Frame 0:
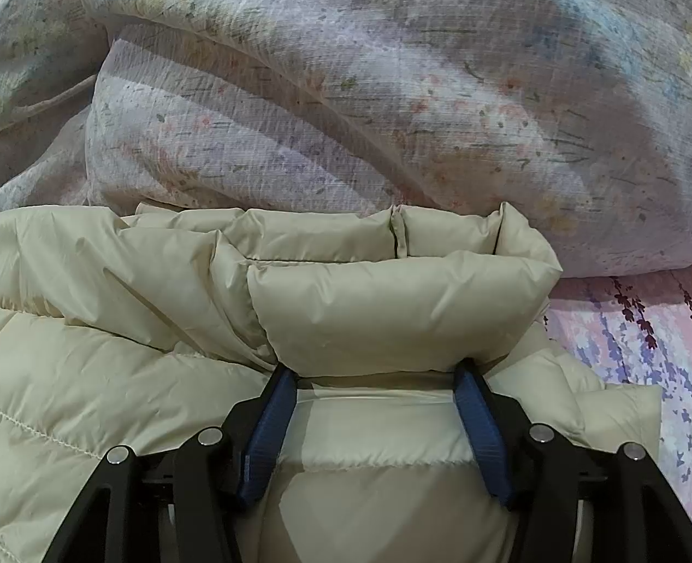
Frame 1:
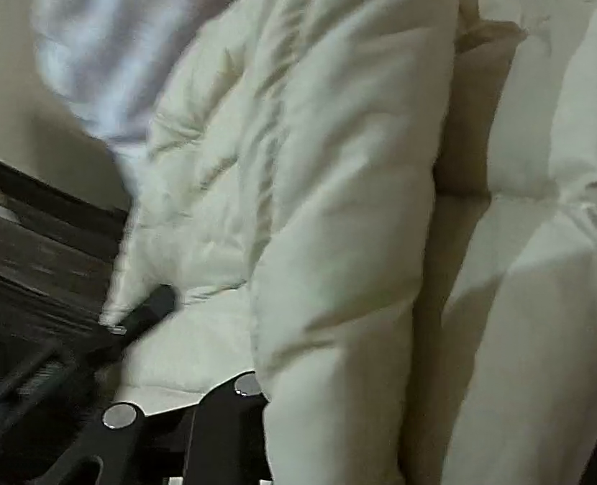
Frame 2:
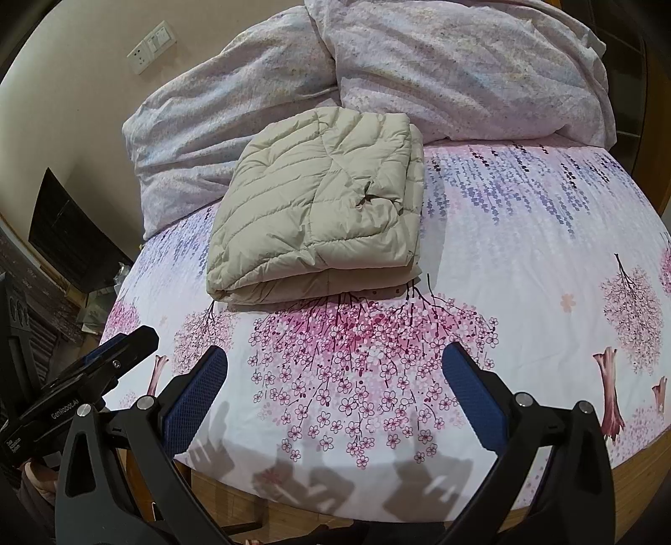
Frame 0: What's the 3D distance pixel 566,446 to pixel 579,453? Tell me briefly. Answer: 0.7 centimetres or so.
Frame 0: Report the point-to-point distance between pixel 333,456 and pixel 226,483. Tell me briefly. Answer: approx 3.4 centimetres
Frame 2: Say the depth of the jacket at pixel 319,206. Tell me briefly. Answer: Roughly 24.6 centimetres.
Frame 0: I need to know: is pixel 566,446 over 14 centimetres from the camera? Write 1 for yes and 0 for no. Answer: 0
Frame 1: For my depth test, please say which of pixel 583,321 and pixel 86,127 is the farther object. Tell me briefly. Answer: Probably pixel 86,127.
